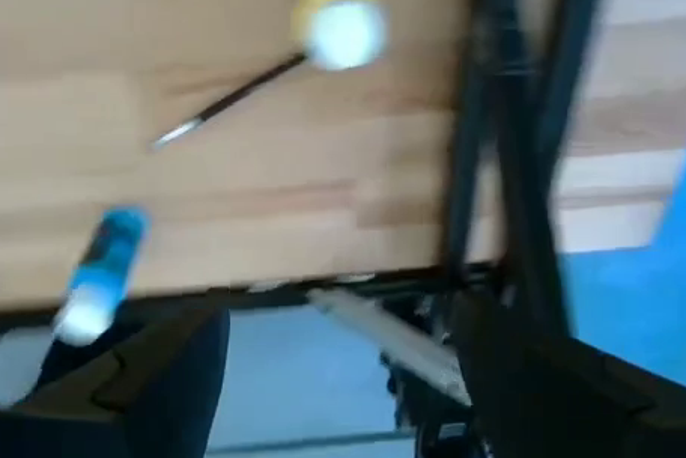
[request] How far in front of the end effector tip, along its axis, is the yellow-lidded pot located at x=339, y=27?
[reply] ~12.5 centimetres.
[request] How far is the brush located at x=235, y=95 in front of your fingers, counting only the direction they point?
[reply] ~22.6 centimetres.
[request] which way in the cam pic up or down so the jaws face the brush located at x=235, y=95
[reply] Up.
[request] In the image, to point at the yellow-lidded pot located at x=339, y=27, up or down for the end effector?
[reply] Up.
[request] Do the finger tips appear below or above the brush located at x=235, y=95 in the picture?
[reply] Below.
